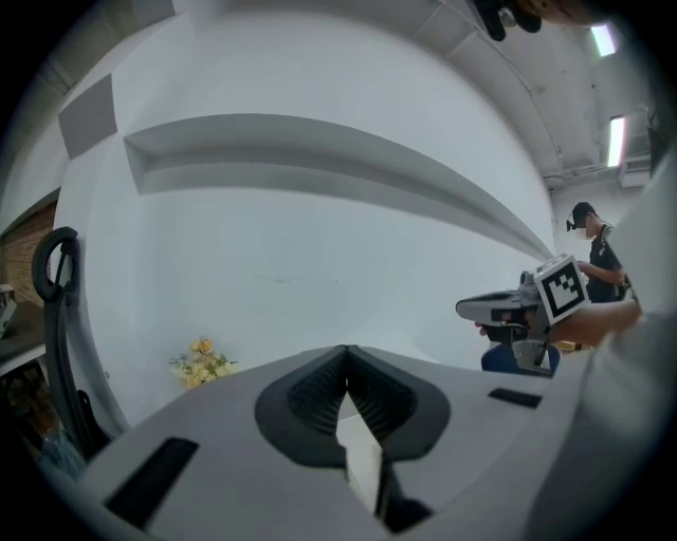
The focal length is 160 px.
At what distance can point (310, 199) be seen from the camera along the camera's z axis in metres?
0.481

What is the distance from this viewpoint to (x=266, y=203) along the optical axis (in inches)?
17.35

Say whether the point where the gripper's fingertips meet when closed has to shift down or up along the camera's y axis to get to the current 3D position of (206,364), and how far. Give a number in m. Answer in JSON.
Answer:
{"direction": "down", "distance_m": 0.179}

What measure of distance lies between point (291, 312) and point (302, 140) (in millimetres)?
535

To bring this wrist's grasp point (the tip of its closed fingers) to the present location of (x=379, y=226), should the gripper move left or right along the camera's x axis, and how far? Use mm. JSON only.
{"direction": "right", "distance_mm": 129}

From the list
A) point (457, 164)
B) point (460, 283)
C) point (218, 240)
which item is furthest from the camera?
point (460, 283)

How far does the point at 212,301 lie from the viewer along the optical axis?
401 mm

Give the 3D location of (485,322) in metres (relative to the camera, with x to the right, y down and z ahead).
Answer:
(0.219, 0.081, 0.188)

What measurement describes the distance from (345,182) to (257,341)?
0.605 m

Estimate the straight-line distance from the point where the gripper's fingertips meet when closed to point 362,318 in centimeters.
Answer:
46.2

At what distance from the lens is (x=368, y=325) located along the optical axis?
1.838ft

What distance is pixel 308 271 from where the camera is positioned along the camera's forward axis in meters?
0.489

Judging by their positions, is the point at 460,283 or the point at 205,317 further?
the point at 460,283

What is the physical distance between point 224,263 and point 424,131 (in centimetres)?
79.3

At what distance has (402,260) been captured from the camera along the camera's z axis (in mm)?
592

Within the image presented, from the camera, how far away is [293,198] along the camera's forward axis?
46.5cm

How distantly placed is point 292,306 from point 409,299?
1.476 ft

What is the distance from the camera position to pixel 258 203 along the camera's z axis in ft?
1.423

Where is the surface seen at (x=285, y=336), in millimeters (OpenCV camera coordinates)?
(-179, 214, 472)

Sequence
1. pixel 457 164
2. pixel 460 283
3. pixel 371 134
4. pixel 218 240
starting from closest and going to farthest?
pixel 371 134 → pixel 218 240 → pixel 457 164 → pixel 460 283

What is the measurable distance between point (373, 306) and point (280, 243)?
0.383 m

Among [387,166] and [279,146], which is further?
[387,166]

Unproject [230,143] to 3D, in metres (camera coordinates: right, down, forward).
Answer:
(-0.351, -0.401, 0.363)

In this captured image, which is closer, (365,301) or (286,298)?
(286,298)

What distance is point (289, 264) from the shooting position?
18.55 inches

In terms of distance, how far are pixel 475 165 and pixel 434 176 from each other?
0.798 feet

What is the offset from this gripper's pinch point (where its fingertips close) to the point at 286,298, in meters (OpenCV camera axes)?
(-0.177, 0.035, 0.361)
